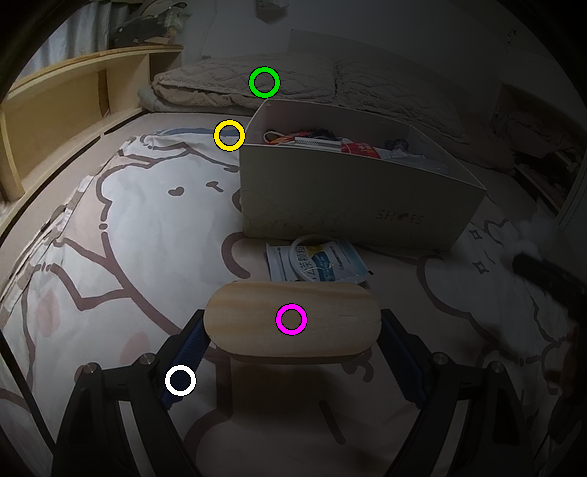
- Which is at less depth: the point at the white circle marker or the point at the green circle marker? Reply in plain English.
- In the comparison between the point at the white circle marker and the point at the green circle marker, the closer to the camera is the point at the white circle marker.
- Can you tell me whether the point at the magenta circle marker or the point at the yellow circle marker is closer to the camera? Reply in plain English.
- The point at the magenta circle marker and the point at the yellow circle marker differ in depth, and the closer of them is the point at the magenta circle marker.
